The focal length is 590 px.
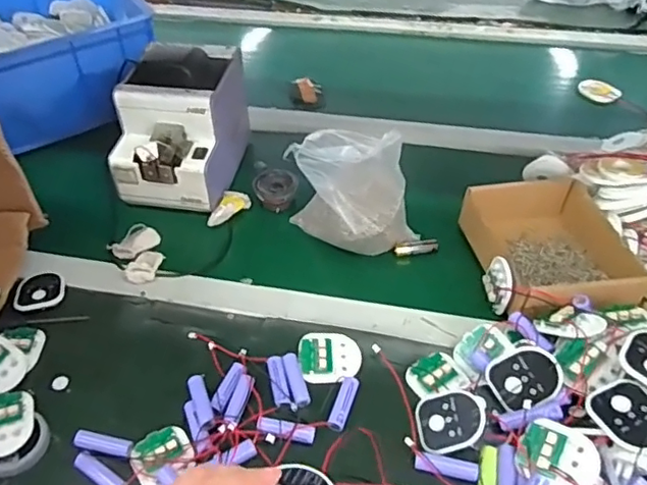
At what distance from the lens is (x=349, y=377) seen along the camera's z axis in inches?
21.39

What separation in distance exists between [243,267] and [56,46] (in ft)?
1.264

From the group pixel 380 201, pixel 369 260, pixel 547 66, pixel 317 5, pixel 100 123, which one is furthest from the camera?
pixel 317 5

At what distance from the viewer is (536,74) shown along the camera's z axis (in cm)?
98.1

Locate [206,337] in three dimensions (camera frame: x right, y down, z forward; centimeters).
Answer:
(-11.6, 9.5, 58.1)

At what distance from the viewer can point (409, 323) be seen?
595 mm

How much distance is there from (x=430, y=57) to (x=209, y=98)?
50.0cm

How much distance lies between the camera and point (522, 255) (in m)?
0.669

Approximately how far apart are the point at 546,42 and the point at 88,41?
74.1 centimetres

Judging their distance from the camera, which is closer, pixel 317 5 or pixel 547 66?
pixel 547 66

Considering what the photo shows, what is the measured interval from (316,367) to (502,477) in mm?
178

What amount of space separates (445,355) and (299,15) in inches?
29.90

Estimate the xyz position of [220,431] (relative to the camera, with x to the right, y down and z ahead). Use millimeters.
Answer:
(-87, 159, 494)

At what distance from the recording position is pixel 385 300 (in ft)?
2.102

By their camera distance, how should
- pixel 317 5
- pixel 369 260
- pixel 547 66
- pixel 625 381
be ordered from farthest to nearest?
pixel 317 5 > pixel 547 66 > pixel 369 260 > pixel 625 381

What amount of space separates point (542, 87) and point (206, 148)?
57.0cm

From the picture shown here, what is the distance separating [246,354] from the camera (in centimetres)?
55.9

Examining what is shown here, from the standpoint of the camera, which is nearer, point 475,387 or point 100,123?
point 475,387

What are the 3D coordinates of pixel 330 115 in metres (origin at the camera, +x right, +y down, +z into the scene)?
(0.010, -0.188, 0.879)

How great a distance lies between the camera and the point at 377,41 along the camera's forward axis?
1.041 meters

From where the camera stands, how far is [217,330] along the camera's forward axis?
23.17 inches

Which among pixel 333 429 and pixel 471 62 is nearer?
pixel 333 429

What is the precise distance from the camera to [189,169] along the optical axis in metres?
0.660
